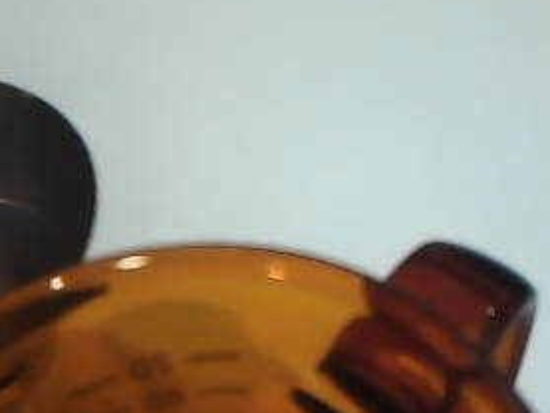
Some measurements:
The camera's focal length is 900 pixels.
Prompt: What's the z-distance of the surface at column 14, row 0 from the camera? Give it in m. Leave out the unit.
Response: 0.298

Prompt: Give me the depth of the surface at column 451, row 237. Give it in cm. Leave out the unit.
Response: 25.6

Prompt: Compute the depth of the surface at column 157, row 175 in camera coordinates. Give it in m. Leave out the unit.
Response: 0.265

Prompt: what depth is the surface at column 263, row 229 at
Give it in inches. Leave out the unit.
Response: 10.1

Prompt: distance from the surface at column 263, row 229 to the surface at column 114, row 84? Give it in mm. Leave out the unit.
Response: 69

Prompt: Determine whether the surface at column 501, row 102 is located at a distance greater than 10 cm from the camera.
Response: yes

